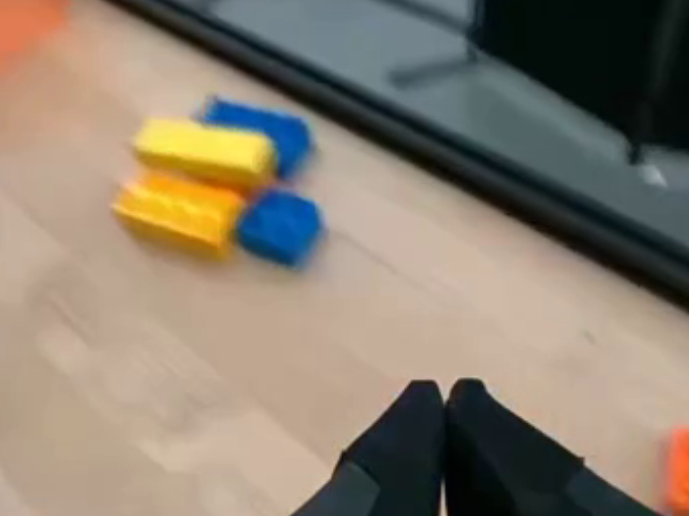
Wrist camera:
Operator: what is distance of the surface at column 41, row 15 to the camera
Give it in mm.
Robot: The z-distance from the camera to the surface at column 41, row 15 is 503 mm.
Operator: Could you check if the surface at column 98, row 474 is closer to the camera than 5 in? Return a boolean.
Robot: false
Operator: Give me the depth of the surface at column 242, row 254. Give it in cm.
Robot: Looking through the camera, the surface at column 242, row 254 is about 35.2 cm away.
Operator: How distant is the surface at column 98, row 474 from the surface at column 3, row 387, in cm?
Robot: A string stretched from the surface at column 3, row 387 to the surface at column 98, row 474 would measure 7.4 cm.
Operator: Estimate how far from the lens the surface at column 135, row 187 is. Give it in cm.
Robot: In camera coordinates, the surface at column 135, row 187 has a depth of 36.5 cm.
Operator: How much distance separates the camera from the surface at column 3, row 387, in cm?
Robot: The camera sees the surface at column 3, row 387 at a depth of 32.1 cm.
